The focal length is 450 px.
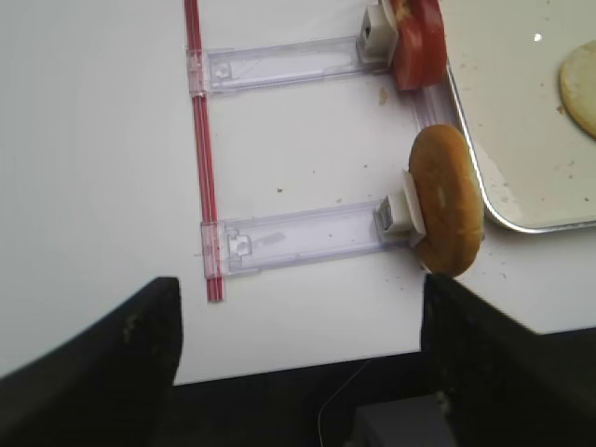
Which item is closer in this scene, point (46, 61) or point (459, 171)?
point (459, 171)

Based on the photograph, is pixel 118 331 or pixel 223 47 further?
pixel 223 47

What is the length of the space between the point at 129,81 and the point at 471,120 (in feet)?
0.854

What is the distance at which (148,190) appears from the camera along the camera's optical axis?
327 millimetres

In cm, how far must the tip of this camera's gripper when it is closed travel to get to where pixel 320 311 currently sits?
18.6

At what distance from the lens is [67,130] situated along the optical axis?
1.119 ft

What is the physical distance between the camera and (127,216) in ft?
1.055

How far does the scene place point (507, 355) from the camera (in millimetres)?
77

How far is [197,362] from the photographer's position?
29.3 cm

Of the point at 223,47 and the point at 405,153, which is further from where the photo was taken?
the point at 223,47

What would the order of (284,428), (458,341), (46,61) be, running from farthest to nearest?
(284,428) → (46,61) → (458,341)

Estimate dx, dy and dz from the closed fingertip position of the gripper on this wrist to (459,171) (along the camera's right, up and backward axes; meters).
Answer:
(0.080, 0.043, -0.110)

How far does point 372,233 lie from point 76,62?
0.262 metres

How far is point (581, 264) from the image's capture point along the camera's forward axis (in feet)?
1.015

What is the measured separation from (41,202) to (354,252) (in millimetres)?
223

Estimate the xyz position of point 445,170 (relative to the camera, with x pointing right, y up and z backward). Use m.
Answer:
(0.077, 0.016, -0.241)

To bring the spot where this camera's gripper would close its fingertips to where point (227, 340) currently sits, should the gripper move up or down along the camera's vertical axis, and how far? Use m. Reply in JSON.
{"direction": "down", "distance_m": 0.062}

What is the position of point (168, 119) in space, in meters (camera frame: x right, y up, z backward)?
(-0.098, 0.062, -0.343)

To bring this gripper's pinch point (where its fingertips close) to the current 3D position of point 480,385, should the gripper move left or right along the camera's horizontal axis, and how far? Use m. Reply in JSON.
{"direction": "right", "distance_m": 0.033}

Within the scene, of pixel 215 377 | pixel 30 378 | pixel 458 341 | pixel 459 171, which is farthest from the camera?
pixel 215 377

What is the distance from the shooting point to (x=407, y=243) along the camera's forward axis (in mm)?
310

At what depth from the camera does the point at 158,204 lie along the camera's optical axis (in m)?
0.324

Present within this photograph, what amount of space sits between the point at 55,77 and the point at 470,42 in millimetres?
323

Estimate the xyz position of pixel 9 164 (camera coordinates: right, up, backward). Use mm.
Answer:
(-210, 27, -334)

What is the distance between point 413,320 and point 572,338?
0.348 ft

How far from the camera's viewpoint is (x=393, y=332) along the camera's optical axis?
0.297 m

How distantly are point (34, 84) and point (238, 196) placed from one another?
0.184 m
